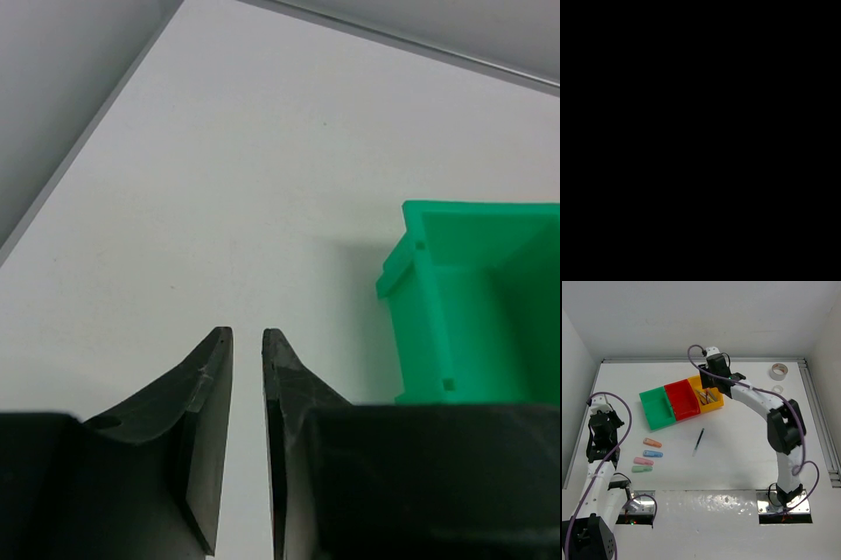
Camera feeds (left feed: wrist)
[request] Would the gripper have to move left or right to meet the green bin at (495, 315)?
[reply] Looks like right.
